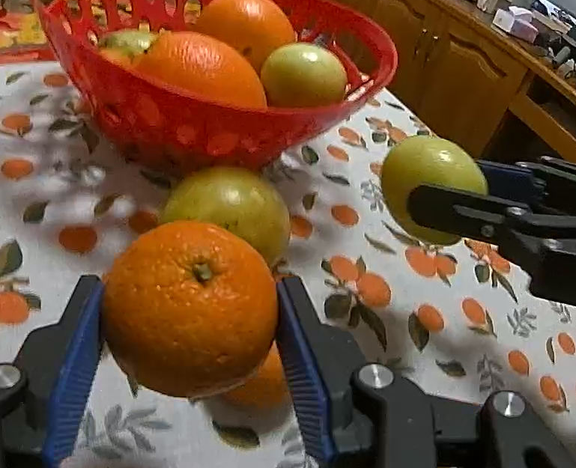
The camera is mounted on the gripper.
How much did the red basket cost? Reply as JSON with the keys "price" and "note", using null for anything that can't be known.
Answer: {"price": null, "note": "The photo doesn't show what the basket cost, so I can't tell."}
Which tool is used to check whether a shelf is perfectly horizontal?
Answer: A spirit level
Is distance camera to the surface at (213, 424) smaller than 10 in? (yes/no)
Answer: Yes.
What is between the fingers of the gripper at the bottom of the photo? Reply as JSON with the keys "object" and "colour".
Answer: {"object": "round citrus fruit", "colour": "orange"}
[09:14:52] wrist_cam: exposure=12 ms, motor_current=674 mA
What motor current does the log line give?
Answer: 674 mA
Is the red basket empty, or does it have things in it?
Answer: It has things in it
